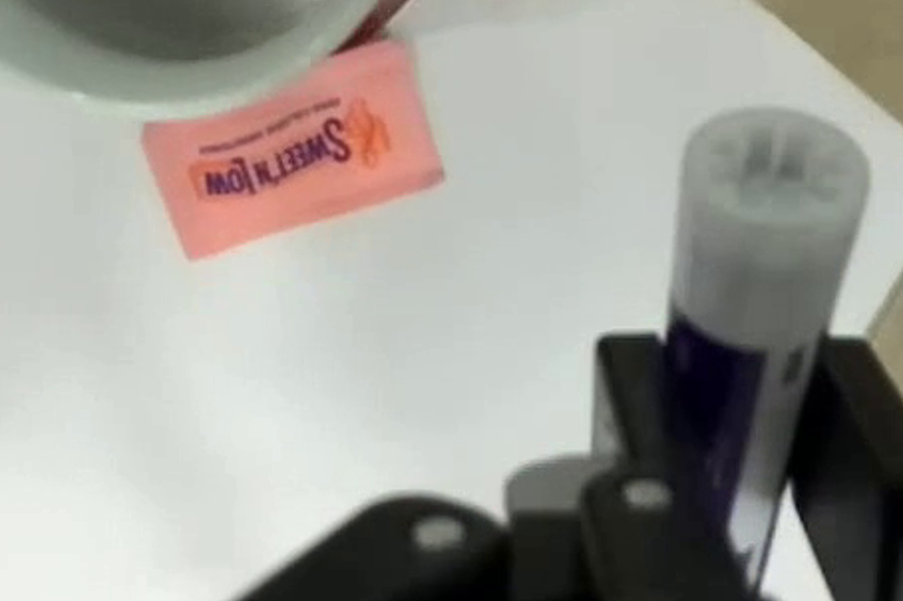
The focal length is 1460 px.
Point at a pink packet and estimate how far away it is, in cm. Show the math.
Location: (263, 170)
Opposite edges: (160, 191), (422, 108)
Size in pixels = √((422 − 160)² + (191 − 108)²) = 275 px
Physical size ≈ 6.1 cm
Distance from the camera = focal length × physical size ÷ size in pixels = 1460 × 6.1 ÷ 275 = 32.4 cm
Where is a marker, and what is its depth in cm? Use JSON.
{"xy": [776, 170], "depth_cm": 14.6}
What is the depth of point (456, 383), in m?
0.34
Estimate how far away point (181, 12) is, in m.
0.30
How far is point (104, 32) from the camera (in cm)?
26.1
